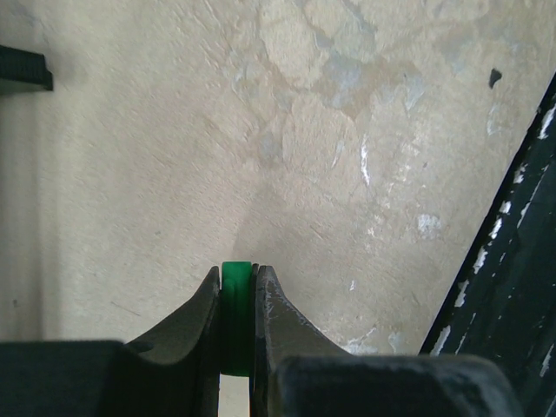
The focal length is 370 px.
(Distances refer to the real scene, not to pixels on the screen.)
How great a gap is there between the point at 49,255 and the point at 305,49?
151 mm

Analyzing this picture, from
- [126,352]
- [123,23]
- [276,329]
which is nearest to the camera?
[126,352]

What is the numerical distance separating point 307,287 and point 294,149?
6.3 cm

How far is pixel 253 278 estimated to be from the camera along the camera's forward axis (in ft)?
0.410

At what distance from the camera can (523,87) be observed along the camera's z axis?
0.172 metres

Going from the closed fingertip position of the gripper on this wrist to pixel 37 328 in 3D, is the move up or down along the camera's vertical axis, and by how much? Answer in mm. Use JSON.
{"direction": "down", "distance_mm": 30}

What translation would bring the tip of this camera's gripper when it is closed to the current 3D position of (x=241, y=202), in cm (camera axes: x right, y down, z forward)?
(-0.4, -2.9, 2.3)

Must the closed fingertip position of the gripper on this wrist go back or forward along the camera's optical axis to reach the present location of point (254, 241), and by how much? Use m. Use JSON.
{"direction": "forward", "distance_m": 0.024}

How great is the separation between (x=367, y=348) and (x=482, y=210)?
0.083m

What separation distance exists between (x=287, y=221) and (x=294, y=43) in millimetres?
80

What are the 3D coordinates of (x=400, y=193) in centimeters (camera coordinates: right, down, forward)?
(5.6, -0.7, 17.3)

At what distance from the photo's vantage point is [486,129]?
0.172 metres

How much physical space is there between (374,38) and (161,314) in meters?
0.159

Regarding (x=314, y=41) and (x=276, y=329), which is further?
(x=314, y=41)

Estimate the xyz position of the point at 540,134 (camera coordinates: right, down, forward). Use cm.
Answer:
(11.8, -3.3, 17.0)

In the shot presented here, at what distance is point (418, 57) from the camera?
17.0 cm

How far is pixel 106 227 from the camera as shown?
169mm

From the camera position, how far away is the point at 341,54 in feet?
0.556

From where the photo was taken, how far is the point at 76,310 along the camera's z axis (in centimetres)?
17.0

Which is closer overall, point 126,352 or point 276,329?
point 126,352

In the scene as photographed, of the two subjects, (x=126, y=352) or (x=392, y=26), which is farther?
(x=392, y=26)

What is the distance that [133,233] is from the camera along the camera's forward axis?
0.557 ft

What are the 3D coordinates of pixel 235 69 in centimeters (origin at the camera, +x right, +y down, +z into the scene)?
(-1.9, -6.3, 16.8)

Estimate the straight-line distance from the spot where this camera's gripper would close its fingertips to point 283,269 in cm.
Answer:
2.9

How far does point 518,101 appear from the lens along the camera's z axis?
17.2 centimetres

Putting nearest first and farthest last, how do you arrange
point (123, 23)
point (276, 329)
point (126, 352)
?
1. point (126, 352)
2. point (276, 329)
3. point (123, 23)
